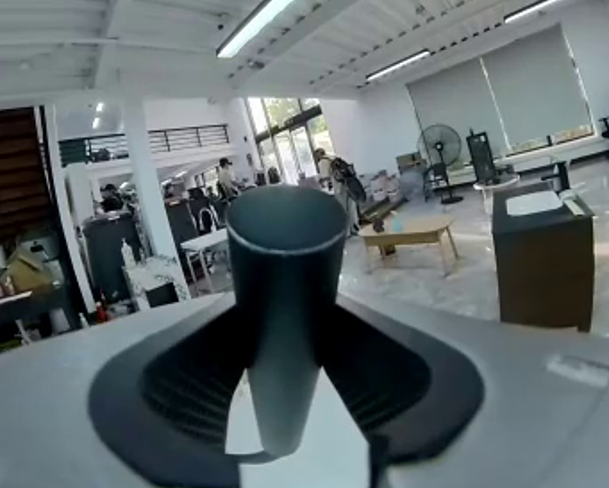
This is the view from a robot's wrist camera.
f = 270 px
What's the z-distance of pixel (277,81) from the camera? I need it in meters. A rough figure will do. Number only. Answer: 3.9
What's the z-distance of pixel (342,70) from the camera? I need it in meters. A rough figure will do. Number only. Answer: 4.0
What's the z-distance of pixel (216,235) from the camera? I need it in meters. A rough figure will do. Number only. Answer: 3.2
What's the z-distance of pixel (386,126) from the camera? I need it in meters. A rough figure will do. Number only. Answer: 5.4
What's the z-distance of pixel (109,240) from the camera? I need it in meters. A rough figure will do. Number only. Answer: 2.5
What's the z-distance of pixel (372,56) from the camera? I need it in meters. A rough figure will do. Number only. Answer: 3.7
Guess how far pixel (150,202) is from the lens. I need it in meters. A rough figure will do. Number only. Answer: 2.6
